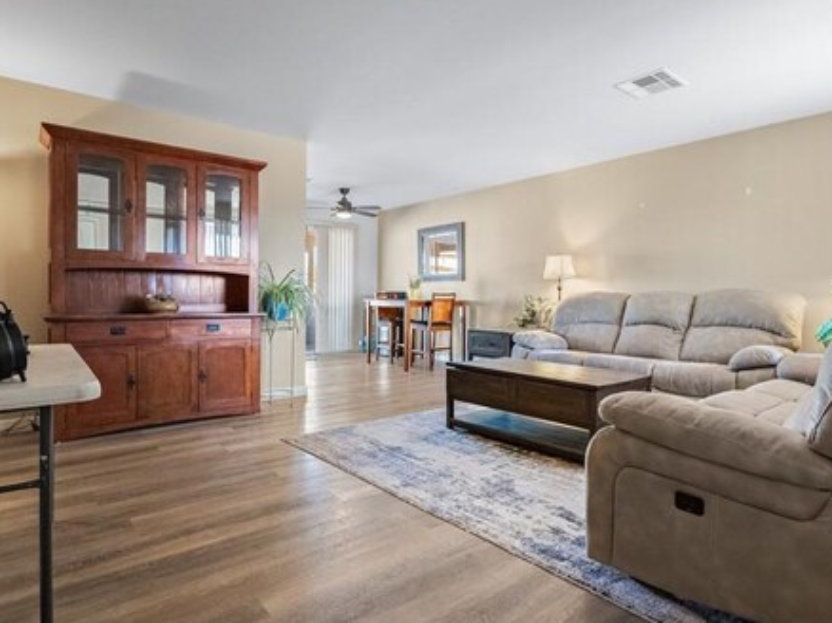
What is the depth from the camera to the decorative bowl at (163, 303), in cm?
389.5
